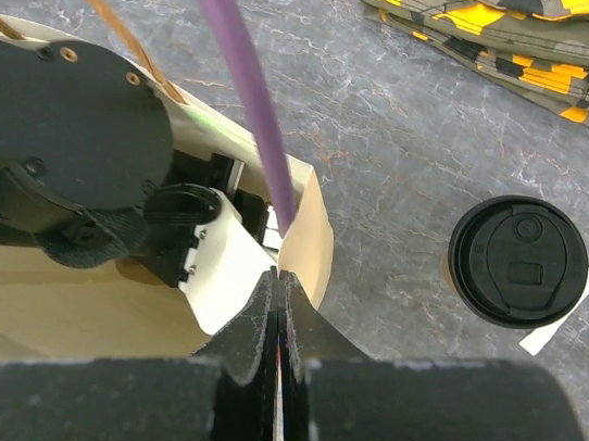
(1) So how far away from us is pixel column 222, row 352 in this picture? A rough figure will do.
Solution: That's 8 cm.
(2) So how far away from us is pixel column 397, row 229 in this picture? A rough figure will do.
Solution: That's 39 cm.
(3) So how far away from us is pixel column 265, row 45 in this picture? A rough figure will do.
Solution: That's 44 cm.
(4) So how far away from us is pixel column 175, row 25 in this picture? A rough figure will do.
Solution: That's 46 cm.
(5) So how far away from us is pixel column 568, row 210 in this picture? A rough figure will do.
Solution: That's 38 cm.
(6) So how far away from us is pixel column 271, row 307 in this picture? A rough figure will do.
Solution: That's 11 cm.
